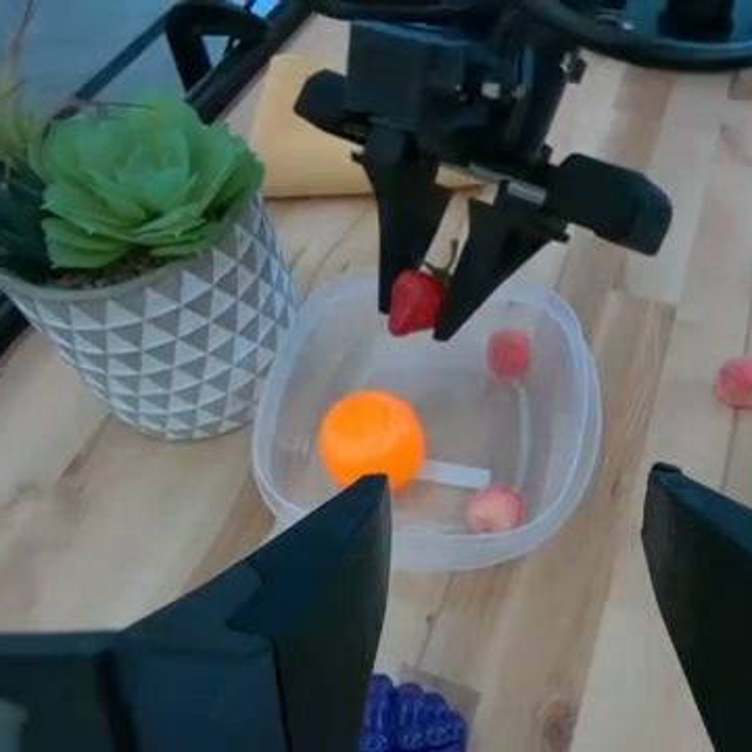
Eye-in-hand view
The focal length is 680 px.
- the potted plant located at column 143, row 249 left/right from fingers: Left by 6 inches
- approach-axis distance from the fingertips to the white pot located at column 149, row 324: 8 inches
- the white pot located at column 149, row 324 left/right of gripper: Left
- fingertip approach distance the potted plant located at column 143, row 249: 8 inches
